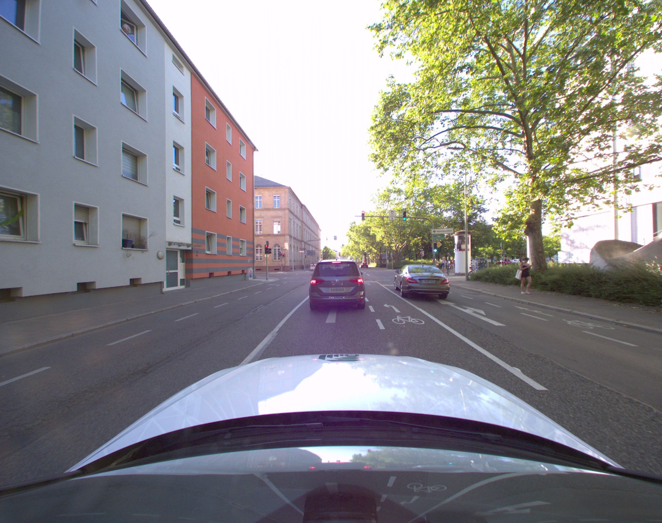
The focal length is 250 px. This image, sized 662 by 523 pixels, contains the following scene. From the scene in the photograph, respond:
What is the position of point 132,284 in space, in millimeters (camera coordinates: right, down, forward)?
(-8378, 985, 10197)

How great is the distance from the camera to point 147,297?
10.6 m

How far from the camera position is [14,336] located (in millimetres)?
5296

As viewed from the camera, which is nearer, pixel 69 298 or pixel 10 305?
pixel 10 305

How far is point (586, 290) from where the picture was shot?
920 cm

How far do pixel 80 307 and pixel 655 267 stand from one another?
17.8 metres

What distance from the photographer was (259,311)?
800 centimetres

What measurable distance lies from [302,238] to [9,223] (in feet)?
151

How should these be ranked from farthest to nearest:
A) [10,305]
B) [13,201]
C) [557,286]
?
1. [557,286]
2. [13,201]
3. [10,305]

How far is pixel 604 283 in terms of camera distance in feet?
27.8

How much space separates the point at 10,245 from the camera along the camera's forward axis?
628 centimetres

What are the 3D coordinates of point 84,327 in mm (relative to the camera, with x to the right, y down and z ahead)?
(-6118, 1631, 6041)

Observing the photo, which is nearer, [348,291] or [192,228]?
[348,291]

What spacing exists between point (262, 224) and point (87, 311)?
33.6m

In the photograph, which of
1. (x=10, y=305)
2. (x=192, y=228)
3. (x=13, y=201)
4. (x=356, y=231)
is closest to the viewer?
(x=10, y=305)

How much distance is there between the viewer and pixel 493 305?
28.3 feet

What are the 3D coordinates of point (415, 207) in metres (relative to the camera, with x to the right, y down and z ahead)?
(13.50, -8.74, 42.03)

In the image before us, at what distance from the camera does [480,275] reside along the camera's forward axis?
54.2 feet

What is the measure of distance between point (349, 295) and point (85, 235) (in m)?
9.23

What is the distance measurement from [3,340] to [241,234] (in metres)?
15.9

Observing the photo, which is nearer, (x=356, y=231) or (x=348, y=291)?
(x=348, y=291)

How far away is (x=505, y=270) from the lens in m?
14.4

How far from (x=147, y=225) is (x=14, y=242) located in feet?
14.8
